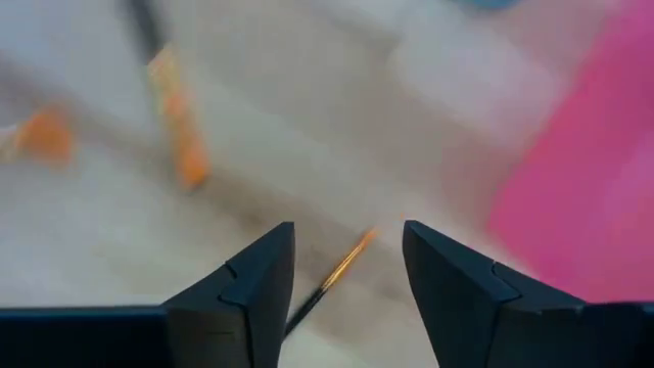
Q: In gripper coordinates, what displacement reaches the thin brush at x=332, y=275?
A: left by 0.007 metres, down by 0.050 metres, forward by 0.047 metres
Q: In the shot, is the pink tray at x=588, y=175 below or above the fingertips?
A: above
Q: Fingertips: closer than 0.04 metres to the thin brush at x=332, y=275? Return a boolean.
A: false
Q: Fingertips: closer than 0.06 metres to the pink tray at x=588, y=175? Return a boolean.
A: false
